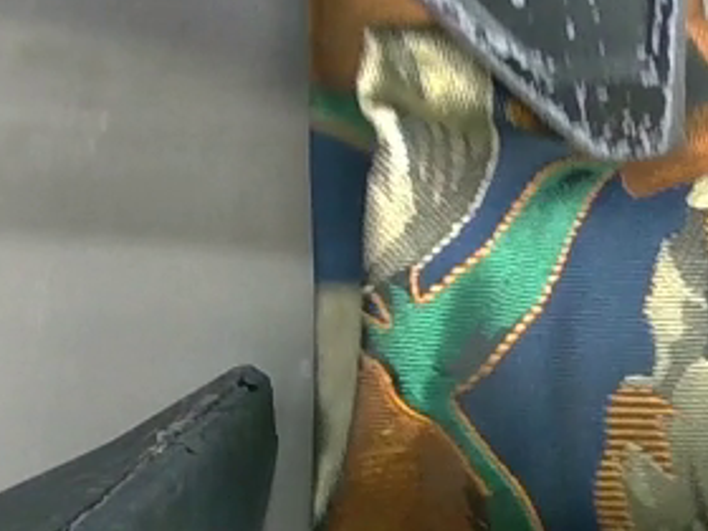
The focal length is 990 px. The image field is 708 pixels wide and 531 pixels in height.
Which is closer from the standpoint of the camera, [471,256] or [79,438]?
[471,256]

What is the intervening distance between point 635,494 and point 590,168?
0.040 metres

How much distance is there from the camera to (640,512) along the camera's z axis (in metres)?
0.108

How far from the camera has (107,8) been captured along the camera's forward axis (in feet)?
0.609

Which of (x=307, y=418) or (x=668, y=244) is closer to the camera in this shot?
(x=668, y=244)

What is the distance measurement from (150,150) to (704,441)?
0.108 m

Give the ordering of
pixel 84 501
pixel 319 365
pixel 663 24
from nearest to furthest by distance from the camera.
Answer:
pixel 84 501
pixel 663 24
pixel 319 365

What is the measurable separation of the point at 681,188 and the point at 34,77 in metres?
0.118

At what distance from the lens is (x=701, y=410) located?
0.105m

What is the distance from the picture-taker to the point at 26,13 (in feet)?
0.612

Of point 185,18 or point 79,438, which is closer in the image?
point 79,438

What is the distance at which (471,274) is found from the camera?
0.389 ft

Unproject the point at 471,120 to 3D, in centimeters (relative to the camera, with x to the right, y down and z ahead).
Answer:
(1.5, -1.9, 12.6)

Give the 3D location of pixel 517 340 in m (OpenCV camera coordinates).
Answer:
(0.019, 0.009, 0.115)

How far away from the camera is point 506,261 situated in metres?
0.117

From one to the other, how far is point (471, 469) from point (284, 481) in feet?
0.146

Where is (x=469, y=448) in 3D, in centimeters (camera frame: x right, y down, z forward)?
(1.4, 2.2, 11.7)

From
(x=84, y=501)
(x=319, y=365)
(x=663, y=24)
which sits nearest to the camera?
(x=84, y=501)

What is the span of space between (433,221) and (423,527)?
38 mm

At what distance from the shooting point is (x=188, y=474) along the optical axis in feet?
0.383

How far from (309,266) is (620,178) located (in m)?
0.063

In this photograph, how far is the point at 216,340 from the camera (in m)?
0.162

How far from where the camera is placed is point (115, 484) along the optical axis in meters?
0.103
